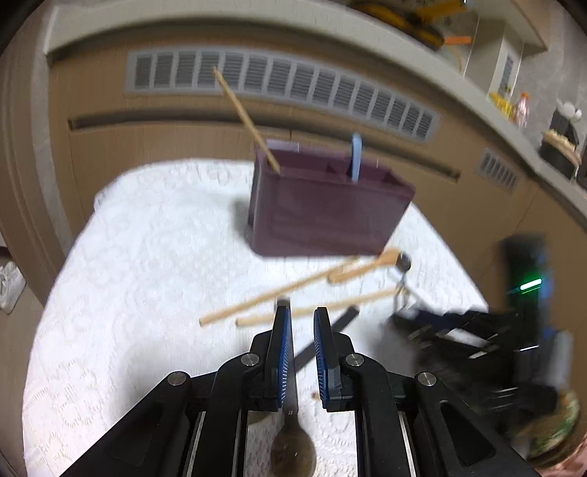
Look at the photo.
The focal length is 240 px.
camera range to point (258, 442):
0.119 m
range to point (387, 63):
0.310 m
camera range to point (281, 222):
0.237 m
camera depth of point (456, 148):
0.436 m
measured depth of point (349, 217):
0.252 m
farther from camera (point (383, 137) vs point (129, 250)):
Point (383, 137)
